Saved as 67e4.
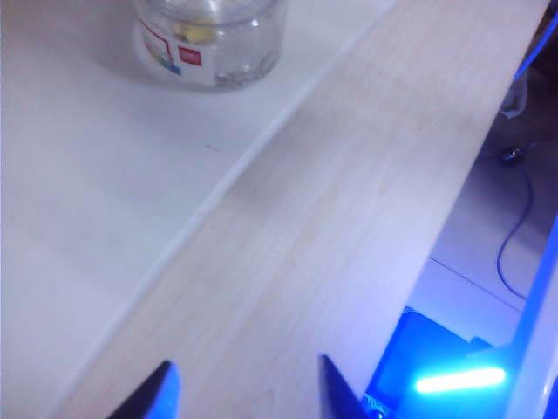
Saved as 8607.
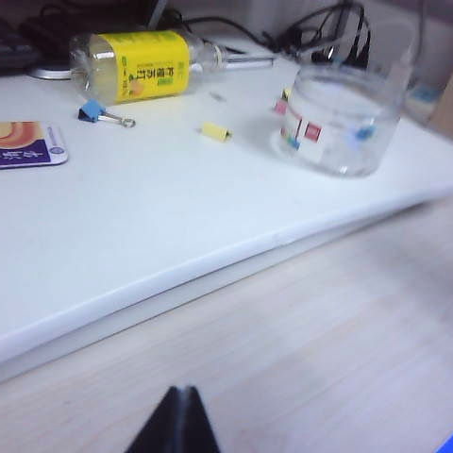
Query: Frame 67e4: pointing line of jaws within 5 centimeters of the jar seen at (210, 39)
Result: No.
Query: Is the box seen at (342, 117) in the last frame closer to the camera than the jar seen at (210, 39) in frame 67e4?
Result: No.
